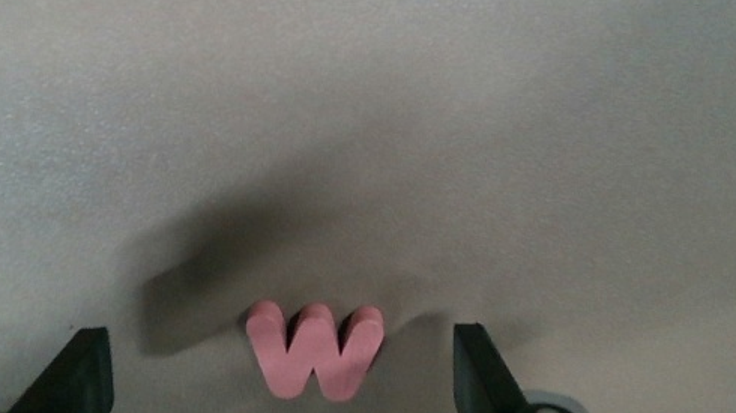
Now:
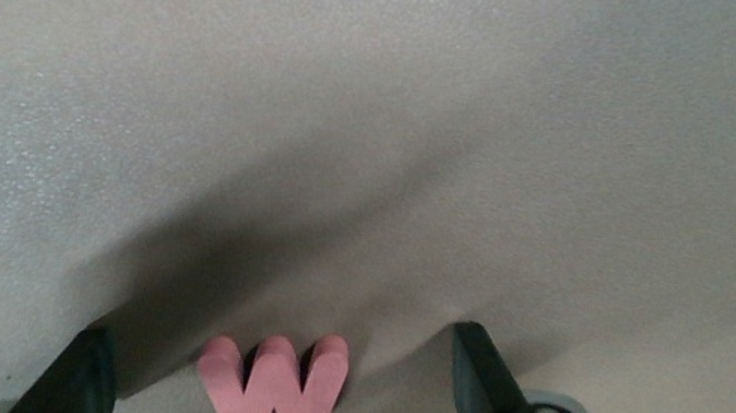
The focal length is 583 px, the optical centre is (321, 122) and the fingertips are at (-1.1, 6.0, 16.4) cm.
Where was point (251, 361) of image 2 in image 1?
[294, 324]
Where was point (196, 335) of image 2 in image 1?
[239, 301]
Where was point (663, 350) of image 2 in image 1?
[666, 339]
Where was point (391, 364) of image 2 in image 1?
[418, 333]
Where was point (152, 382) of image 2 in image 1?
[198, 340]
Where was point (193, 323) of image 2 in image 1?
[231, 293]
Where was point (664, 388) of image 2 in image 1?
[665, 374]
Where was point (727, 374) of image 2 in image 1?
[726, 364]
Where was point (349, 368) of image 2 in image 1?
[384, 336]
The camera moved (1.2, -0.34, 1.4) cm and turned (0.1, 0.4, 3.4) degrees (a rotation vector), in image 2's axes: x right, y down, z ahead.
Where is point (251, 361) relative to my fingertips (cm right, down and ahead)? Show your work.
Match in image 1: (294, 324)
Lens distortion: small
Without the rotation = (294, 324) rotated by (-0.1, -0.4, -3.4) degrees = (302, 327)
Disparity in x = 302 - 251 = 51 px
Pixels from centre = 302 - 321 = -19 px
Depth = (focal length * move right - pixels from centre * move ahead) / disparity = (583 * 1.2 - (-19) * 1.4) / 51 = (699.6 - (-26.6)) / 51 = 726.2 / 51 = 14.2 cm
Right of the camera = (x - centre x) * depth / focal length = (251 - 321) * 14.2 / 583 = -1.7 cm
Down from the camera = (y - centre y) * depth / focal length = (361 - 122) * 14.2 / 583 = 5.8 cm
Offset = (right, down, depth) - fingertips = (-1.7, 5.8, 14.2) - (-1.1, 6.0, 16.4) = (-0.6, -0.2, -2.2) cm
Between the fingers? yes
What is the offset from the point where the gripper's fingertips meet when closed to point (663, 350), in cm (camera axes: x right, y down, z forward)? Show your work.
Match in image 1: (666, 339)
Lens distortion: small
Without the rotation = (666, 339) rotated by (-0.1, -0.4, -3.4) degrees = (673, 319)
Disparity in y = 319 - 350 = -31 px
Pixels from centre = 319 - 122 = 197 px
Depth = (focal length * move down - pixels from centre * move ahead) / disparity = (583 * (-0.34) - 197 * 1.4) / (-31) = (-198.22 - 275.8) / (-31) = -474.02 / (-31) = 15.3 cm
Right of the camera ~ 9.1 cm
Down from the camera ~ 6.1 cm
Offset = (right, down, depth) - fingertips = (9.1, 6.1, 15.3) - (-1.1, 6.0, 16.4) = (10.2, 0.1, -1.1) cm
Between the fingers? no
